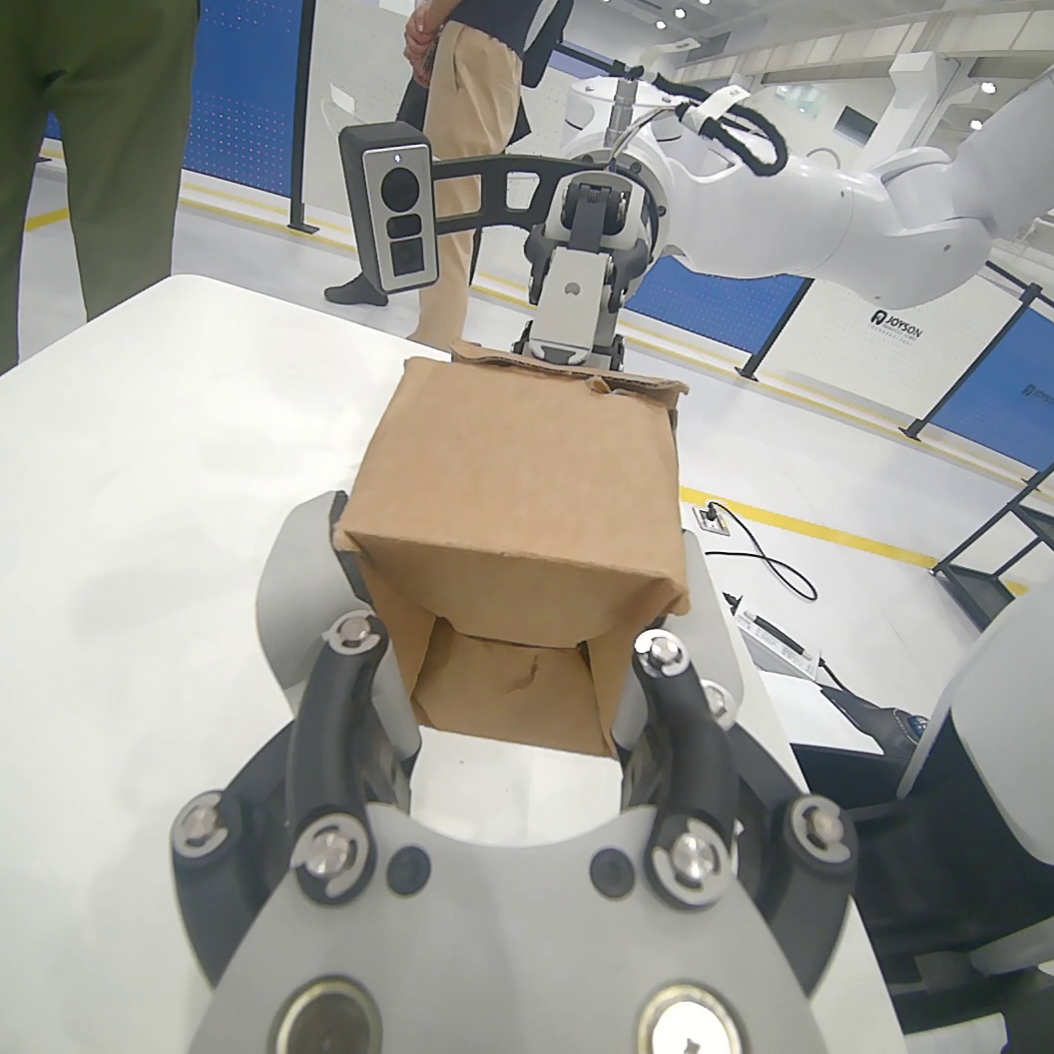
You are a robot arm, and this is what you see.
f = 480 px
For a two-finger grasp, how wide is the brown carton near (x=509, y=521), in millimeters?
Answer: 71 millimeters
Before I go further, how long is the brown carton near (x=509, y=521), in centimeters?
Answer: About 10.6 centimeters, I think.
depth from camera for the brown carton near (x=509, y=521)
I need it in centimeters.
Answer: I'd estimate 10.2 centimeters.
